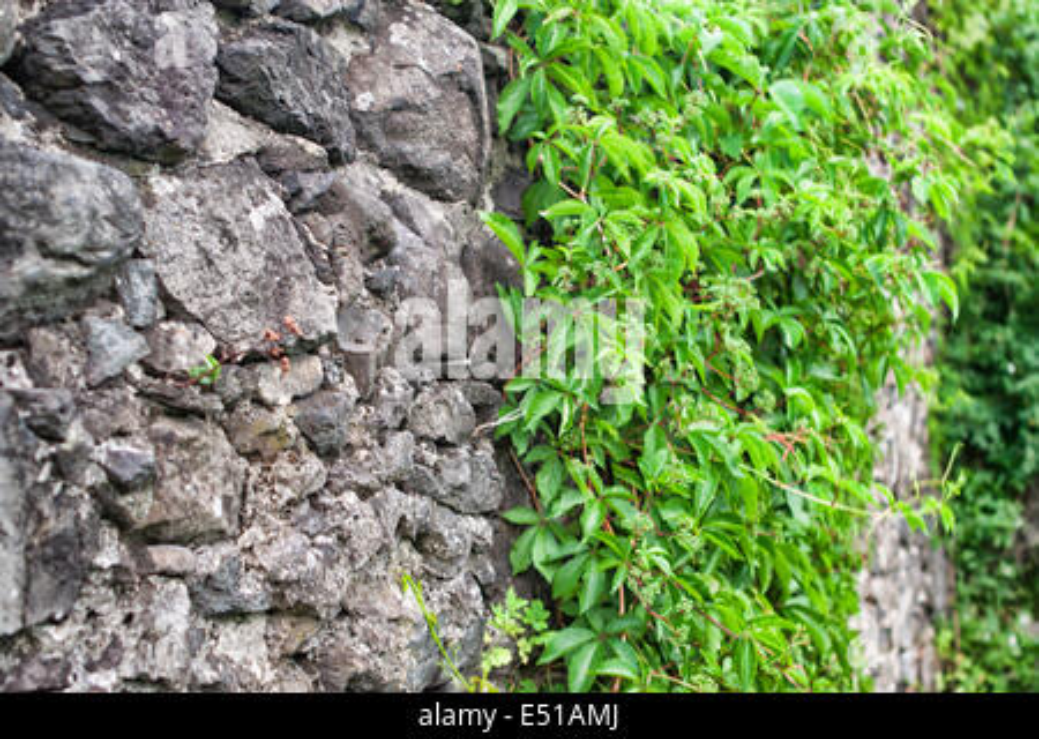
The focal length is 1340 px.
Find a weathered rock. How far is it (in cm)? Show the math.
Position in the image: (234, 257)
Endpoints: (162, 176), (310, 340)
Size in the image = √((310 - 162)² + (340 - 176)²) = 221 px
True size ≈ 35.0 cm
Depth = focal length × true size / size in the image = 1340 × 35.0 / 221 = 212.2 cm
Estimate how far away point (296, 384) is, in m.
2.205
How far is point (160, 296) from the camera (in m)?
2.039
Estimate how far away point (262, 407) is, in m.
2.159
